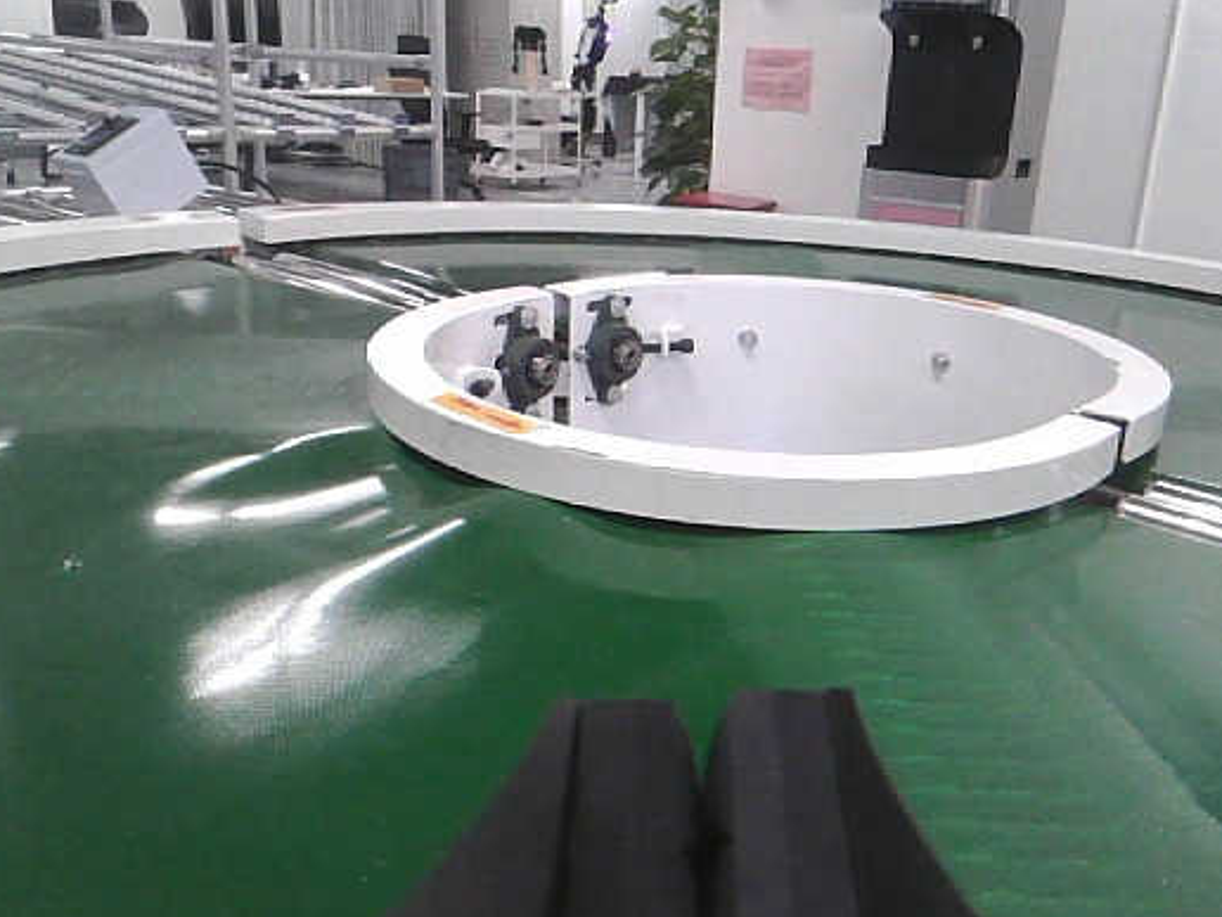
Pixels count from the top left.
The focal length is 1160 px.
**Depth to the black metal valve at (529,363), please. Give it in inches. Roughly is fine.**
40 in

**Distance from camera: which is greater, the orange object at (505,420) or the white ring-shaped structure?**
the white ring-shaped structure

